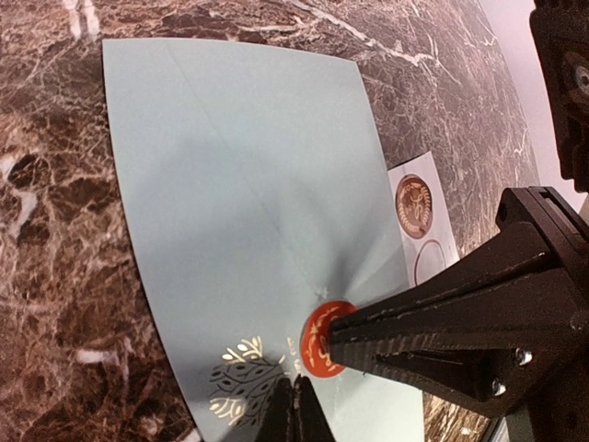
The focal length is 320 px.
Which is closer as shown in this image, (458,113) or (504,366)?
(504,366)

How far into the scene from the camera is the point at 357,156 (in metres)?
0.128

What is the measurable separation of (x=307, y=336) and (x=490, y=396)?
72 mm

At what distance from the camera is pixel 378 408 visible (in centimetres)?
12.3

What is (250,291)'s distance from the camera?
9.3cm

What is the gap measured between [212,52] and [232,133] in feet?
0.099

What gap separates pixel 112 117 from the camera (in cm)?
7.3

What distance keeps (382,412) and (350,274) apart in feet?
0.235

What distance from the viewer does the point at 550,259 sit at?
3.00 inches

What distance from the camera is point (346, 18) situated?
13.8 centimetres

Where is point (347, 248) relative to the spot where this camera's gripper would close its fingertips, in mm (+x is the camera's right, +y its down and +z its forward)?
(21, -44, 26)

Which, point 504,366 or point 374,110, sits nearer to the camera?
point 504,366

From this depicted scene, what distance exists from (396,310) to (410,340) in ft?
0.036

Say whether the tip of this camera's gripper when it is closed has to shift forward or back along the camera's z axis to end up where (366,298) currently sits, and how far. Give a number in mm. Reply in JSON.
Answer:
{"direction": "forward", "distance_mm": 31}

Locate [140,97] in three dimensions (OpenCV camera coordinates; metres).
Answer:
(-0.041, -0.035, 0.078)

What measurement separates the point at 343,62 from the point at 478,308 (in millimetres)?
116

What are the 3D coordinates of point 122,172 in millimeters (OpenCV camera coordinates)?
(-43, -13, 74)

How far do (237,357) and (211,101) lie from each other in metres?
0.078

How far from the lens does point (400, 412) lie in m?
0.134

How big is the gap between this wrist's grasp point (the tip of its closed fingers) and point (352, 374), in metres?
0.033

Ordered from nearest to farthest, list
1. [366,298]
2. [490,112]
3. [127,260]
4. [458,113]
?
[127,260] → [366,298] → [458,113] → [490,112]

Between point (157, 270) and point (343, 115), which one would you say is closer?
point (157, 270)

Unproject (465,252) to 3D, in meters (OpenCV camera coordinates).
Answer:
(0.120, 0.021, 0.189)

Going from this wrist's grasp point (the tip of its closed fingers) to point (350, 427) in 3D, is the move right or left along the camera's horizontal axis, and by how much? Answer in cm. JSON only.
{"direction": "right", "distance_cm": 2.4}

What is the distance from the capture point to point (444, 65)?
208mm

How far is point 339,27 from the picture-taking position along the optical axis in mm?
134

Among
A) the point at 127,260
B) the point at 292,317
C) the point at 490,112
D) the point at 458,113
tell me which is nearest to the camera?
the point at 127,260
